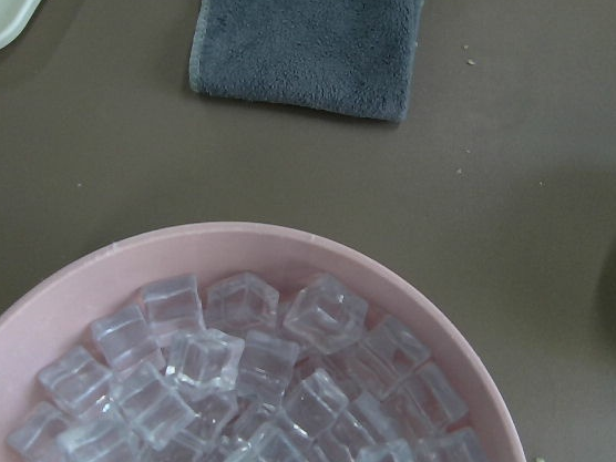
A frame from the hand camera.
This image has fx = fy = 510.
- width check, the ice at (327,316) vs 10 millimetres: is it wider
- yes
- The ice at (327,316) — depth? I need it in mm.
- about 200 millimetres
